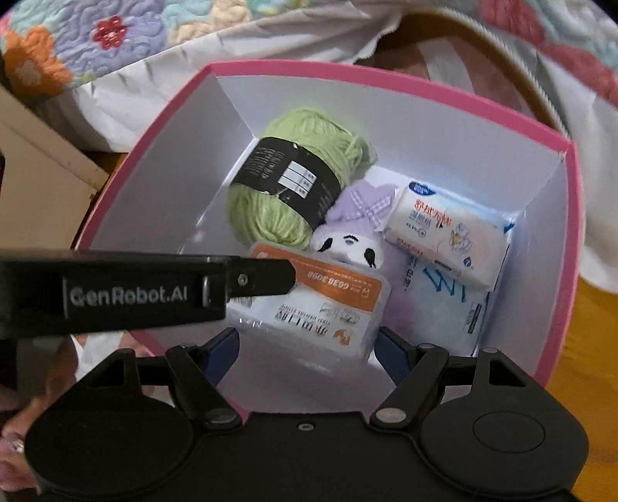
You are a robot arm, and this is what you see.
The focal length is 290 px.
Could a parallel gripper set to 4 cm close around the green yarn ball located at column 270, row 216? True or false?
False.
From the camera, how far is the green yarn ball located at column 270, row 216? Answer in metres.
Estimated at 0.183 m.
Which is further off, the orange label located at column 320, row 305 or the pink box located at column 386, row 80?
Looks like the pink box.
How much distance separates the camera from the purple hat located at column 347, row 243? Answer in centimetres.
I'd say 18.7 cm.
